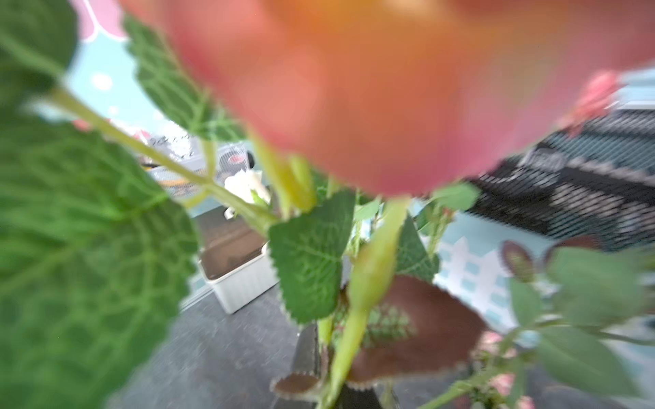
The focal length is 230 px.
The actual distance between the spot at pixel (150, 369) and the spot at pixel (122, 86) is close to 60.0 cm.
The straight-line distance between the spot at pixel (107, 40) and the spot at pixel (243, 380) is 72.4 cm.
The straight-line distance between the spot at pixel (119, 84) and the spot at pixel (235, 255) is 44.0 cm.
